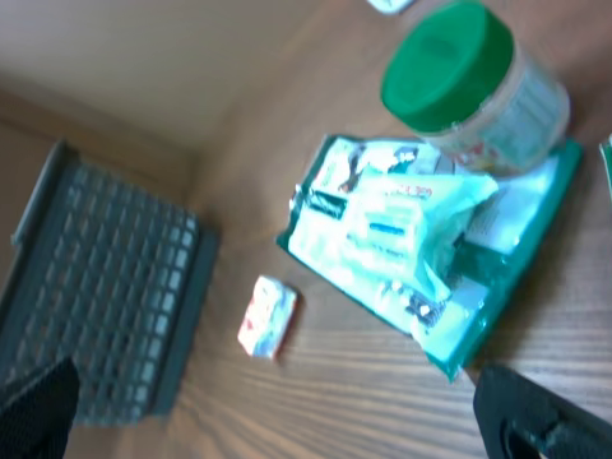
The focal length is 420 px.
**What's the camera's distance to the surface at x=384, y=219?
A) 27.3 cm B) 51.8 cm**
A) 27.3 cm

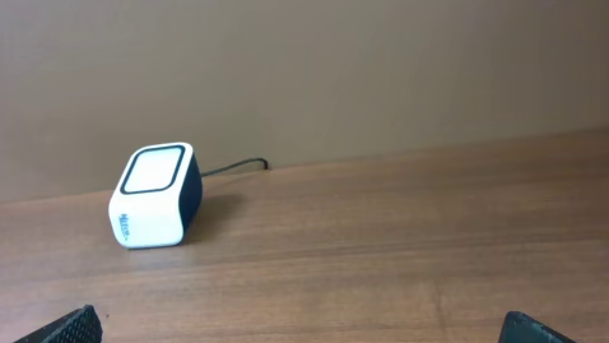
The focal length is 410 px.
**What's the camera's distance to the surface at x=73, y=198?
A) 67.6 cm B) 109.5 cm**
A) 67.6 cm

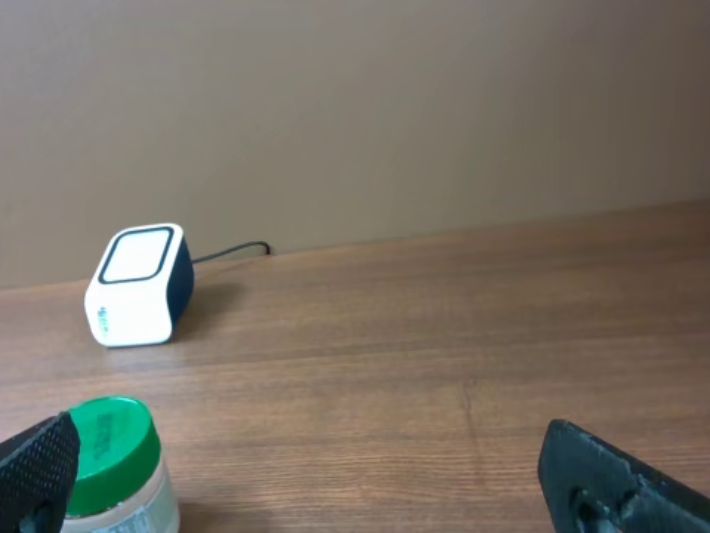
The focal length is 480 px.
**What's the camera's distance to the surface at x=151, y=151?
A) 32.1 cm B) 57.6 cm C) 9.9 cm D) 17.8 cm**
B) 57.6 cm

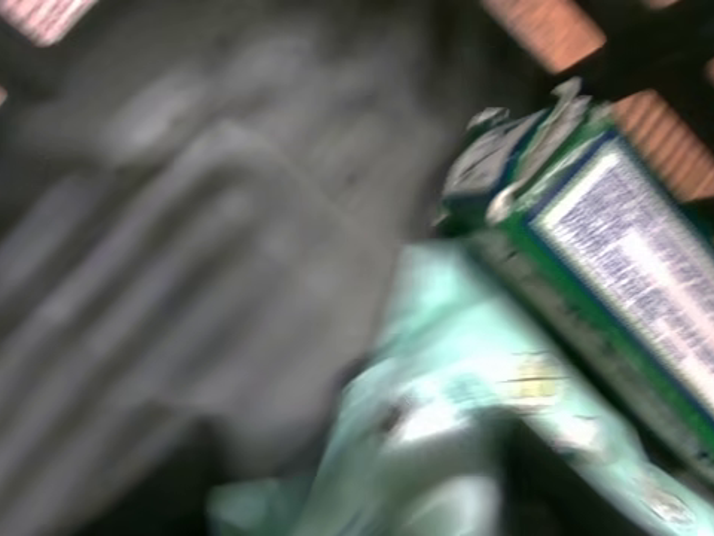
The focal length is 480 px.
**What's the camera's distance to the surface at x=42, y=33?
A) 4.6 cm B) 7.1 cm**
B) 7.1 cm

